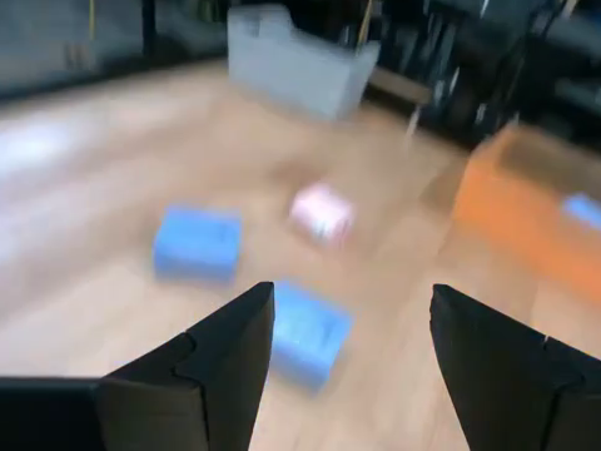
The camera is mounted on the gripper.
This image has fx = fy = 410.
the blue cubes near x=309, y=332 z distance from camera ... 0.246 meters.
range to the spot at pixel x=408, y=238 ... 0.390 meters.
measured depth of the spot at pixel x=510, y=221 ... 0.397 meters.
